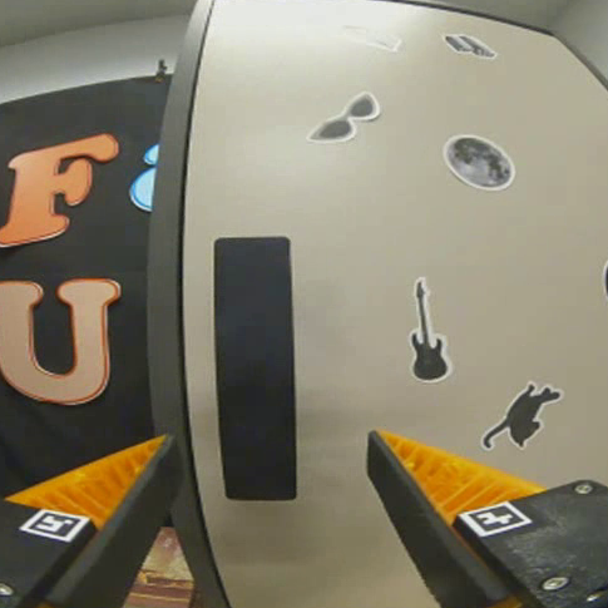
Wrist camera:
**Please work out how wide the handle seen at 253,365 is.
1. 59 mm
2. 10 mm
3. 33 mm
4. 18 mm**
3.

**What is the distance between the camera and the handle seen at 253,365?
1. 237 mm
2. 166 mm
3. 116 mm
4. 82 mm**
2.

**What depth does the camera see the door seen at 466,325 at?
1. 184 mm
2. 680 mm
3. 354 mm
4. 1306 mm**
1.

